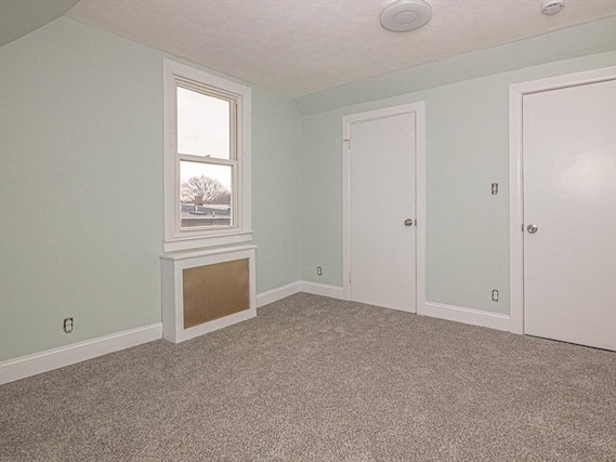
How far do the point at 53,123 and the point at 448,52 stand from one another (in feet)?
10.1

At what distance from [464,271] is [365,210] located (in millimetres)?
1253

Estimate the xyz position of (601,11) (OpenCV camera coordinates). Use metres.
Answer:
(1.97, -1.47, 2.31)

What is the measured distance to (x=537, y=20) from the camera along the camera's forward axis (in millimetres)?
2416

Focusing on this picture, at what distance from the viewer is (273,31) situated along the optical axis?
2.59 meters

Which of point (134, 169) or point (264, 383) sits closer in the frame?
point (264, 383)

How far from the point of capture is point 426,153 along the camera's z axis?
3520mm

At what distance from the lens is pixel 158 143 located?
9.66 ft

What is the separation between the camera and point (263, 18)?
2402 mm

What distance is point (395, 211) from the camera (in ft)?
12.4

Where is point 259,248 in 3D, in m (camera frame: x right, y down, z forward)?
(-0.56, 0.20, 3.97)

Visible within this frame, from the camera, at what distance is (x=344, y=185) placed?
4.14 m

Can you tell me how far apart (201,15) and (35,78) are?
1.17 meters

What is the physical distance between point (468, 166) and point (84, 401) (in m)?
3.47

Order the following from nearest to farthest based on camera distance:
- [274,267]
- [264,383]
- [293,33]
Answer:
1. [264,383]
2. [293,33]
3. [274,267]

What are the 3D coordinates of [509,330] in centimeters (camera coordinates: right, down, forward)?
(180, 89, 308)

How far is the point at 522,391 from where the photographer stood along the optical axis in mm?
2064

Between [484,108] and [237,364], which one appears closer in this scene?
[237,364]

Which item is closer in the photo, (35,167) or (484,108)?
(35,167)

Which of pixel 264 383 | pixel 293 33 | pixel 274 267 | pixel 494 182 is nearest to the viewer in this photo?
pixel 264 383

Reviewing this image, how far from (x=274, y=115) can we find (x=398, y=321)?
2712mm

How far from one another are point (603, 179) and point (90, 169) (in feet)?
12.8

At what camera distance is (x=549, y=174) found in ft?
9.46
